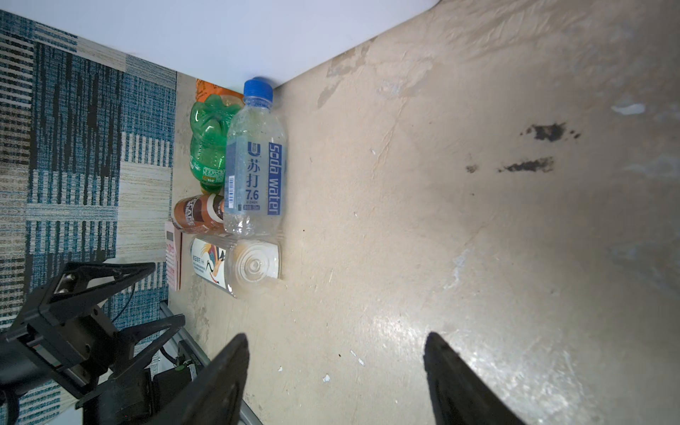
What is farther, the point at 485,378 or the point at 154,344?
the point at 154,344

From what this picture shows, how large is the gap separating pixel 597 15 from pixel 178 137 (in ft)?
2.358

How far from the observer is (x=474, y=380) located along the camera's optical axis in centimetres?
6.8

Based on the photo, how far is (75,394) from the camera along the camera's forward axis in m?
0.235

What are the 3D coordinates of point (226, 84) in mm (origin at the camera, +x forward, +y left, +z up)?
(292, 134, 143)

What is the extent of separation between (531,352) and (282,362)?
246 millimetres

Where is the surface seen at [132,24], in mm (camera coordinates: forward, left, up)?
(193, 164, 140)

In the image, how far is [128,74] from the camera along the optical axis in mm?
612

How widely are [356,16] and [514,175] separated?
0.152 m

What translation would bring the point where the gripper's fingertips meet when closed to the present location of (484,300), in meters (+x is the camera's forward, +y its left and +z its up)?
(0.051, -0.091, -0.001)

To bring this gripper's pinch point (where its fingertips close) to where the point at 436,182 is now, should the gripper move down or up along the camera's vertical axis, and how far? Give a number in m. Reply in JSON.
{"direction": "up", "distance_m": 0.068}

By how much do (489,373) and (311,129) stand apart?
239 millimetres

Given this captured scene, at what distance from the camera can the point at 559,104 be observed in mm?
126

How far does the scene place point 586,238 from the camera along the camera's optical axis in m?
0.117

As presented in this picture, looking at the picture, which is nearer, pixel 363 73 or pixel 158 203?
pixel 363 73

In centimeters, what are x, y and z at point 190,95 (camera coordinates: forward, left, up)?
(54.4, 33.2, 24.4)

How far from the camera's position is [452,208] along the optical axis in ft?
0.523

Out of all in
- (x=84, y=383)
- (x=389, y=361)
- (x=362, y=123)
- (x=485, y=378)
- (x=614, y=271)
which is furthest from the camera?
(x=84, y=383)

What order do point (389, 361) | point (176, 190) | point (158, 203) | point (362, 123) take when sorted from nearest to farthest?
point (389, 361)
point (362, 123)
point (176, 190)
point (158, 203)

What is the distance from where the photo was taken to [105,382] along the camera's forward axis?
0.833ft

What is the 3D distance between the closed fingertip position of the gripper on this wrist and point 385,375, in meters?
0.126

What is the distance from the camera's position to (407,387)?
0.582 feet

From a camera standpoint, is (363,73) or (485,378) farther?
(363,73)

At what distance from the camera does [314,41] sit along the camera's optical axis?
0.207m

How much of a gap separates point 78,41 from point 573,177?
89.7 centimetres

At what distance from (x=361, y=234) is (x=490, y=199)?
100mm

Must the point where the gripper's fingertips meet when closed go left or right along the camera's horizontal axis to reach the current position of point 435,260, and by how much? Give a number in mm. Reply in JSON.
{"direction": "right", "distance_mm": 69}
